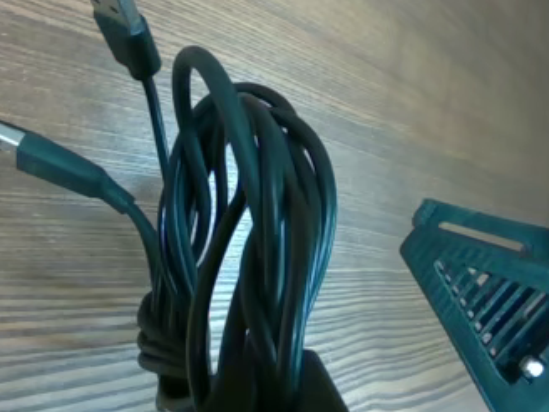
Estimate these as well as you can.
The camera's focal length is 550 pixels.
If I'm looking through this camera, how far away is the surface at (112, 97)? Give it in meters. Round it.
0.28
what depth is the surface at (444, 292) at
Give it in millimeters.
207
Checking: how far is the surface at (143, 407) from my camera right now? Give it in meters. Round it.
0.31
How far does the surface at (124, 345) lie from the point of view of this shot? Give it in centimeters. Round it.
29
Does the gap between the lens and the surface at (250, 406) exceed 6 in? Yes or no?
No.
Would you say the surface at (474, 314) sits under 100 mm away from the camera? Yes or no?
No.
